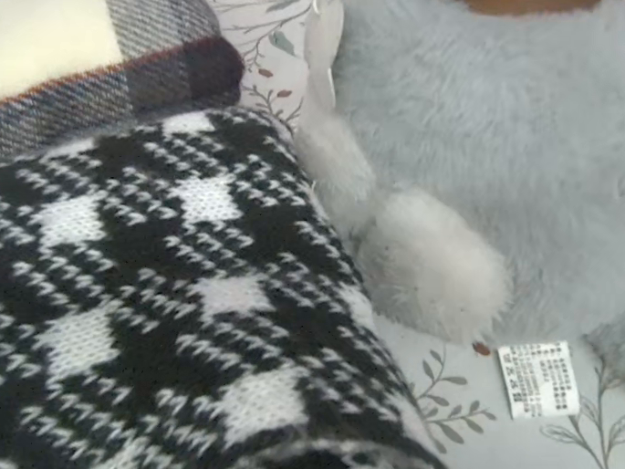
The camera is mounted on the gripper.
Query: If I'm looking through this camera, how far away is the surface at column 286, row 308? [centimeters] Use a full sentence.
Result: From where the picture was taken, the surface at column 286, row 308 is about 18.4 cm away.
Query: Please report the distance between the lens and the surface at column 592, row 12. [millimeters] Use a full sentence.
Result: The camera is separated from the surface at column 592, row 12 by 202 mm.
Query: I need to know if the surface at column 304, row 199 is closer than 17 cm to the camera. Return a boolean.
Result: false
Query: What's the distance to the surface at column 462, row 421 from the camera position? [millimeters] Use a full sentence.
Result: Seen from the camera, the surface at column 462, row 421 lies at a depth of 225 mm.
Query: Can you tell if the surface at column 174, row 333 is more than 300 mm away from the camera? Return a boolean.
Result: false
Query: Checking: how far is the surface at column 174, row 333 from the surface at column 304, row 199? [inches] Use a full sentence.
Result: As the crow flies, the surface at column 174, row 333 to the surface at column 304, row 199 is 2.9 in.
